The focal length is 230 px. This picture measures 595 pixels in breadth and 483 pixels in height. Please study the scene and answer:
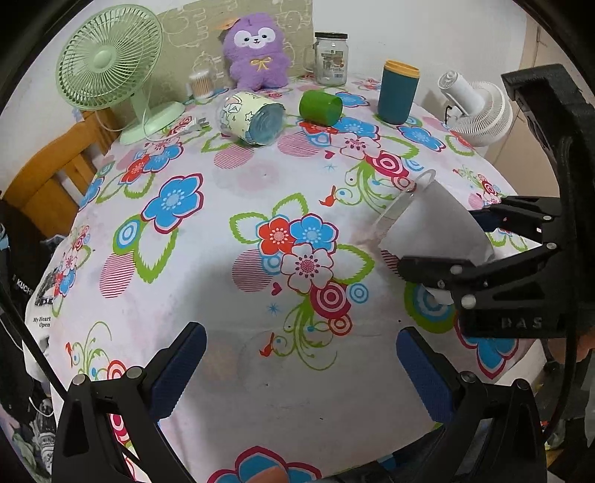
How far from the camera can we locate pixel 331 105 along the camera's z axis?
0.264m

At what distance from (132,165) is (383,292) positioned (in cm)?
41.4

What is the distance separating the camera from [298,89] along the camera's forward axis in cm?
40.2

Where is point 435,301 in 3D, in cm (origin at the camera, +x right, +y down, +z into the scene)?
(10.9, 3.4, 15.9)

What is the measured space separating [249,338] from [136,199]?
240 millimetres

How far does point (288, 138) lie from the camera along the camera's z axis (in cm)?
28.0

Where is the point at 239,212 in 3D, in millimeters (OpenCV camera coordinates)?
(-58, -45, 212)

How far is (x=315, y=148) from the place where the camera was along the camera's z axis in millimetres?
263

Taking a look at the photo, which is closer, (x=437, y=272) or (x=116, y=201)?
(x=437, y=272)

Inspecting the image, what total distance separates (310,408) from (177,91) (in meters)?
0.680

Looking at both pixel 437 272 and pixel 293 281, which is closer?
pixel 437 272

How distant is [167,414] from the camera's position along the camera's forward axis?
6.1 centimetres

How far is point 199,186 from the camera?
0.237 meters

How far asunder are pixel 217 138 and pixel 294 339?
0.302 metres

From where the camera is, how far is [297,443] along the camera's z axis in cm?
11.3

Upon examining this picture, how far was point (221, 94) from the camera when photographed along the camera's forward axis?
426 millimetres

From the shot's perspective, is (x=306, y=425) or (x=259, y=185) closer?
(x=306, y=425)

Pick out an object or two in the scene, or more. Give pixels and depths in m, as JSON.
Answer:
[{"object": "patterned cup", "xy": [249, 117], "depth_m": 0.225}, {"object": "green cup", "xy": [321, 108], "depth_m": 0.268}, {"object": "teal cup", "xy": [397, 93], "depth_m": 0.259}]
